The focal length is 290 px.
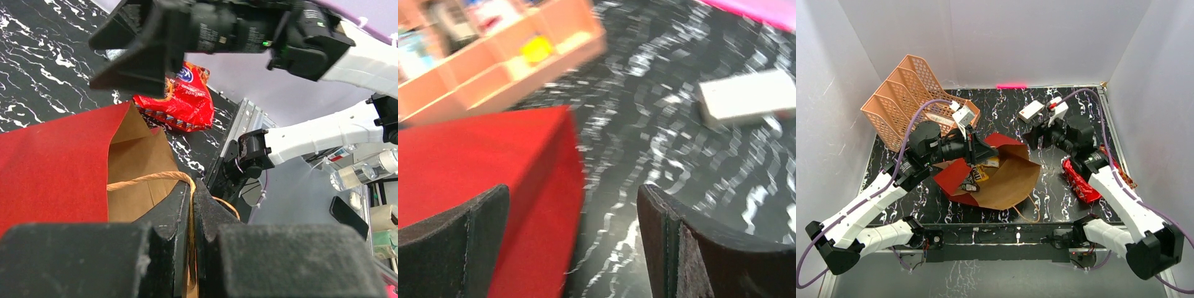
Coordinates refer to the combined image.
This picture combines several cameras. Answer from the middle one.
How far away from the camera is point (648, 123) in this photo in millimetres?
432

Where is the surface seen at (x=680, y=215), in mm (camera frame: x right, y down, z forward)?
(29, 23, 98)

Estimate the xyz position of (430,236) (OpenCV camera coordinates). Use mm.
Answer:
(-44, 23, 74)

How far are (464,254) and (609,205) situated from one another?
0.998 ft

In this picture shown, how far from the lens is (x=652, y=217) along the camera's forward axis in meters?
0.12

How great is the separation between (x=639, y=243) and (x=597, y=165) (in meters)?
0.12

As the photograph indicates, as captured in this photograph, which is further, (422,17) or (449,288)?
(422,17)

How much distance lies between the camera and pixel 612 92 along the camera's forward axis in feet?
1.52

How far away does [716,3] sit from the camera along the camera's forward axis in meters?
0.52

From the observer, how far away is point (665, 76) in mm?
464

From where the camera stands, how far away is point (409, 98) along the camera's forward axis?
416 millimetres

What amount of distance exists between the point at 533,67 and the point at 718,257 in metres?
0.45

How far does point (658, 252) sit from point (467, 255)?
0.234ft

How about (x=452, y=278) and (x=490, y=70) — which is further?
(x=490, y=70)

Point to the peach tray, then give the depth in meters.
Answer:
[495, 45], 0.440 meters

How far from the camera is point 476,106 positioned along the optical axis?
1.437 ft

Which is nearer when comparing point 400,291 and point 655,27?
point 400,291

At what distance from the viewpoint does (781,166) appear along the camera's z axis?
38.1cm
